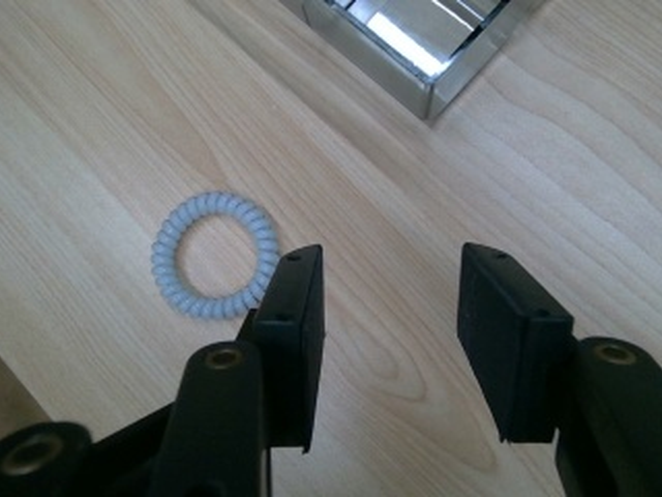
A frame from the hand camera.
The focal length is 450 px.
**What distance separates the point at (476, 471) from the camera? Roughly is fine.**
Close to 0.17 m.

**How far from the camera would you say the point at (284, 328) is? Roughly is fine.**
0.07 m or so.

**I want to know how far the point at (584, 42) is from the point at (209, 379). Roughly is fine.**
Just about 0.19 m.

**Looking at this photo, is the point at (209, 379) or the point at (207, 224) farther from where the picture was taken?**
Farther: the point at (207, 224)

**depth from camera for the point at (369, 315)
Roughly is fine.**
0.18 m, roughly.

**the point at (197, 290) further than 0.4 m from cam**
No.

